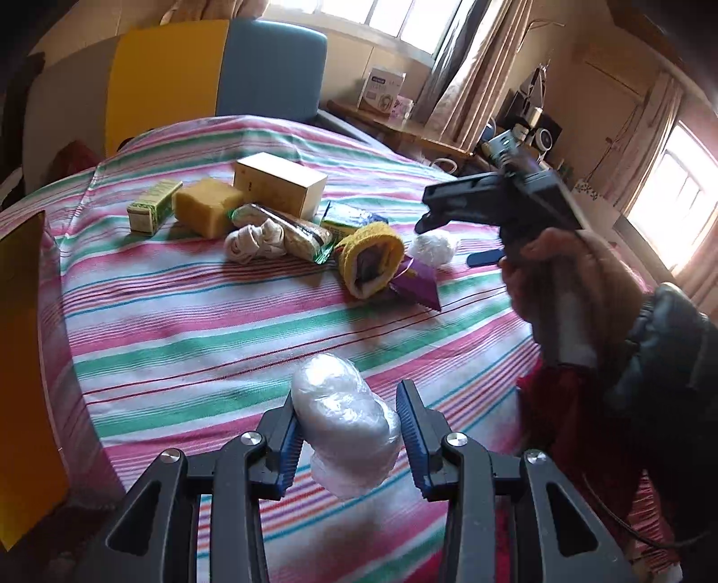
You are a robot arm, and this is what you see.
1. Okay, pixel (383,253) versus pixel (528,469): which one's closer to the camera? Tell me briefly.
That would be pixel (528,469).
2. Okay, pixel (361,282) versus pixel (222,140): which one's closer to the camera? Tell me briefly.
That would be pixel (361,282).
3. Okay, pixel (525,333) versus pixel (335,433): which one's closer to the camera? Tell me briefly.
That would be pixel (335,433).
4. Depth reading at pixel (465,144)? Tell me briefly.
1.347 meters or so.
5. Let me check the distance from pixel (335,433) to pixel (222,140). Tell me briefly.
Around 0.444 meters, point to point.
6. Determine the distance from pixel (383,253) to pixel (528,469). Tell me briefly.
About 0.184 meters.
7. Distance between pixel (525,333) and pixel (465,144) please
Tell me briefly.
That's roughly 1.567 meters.
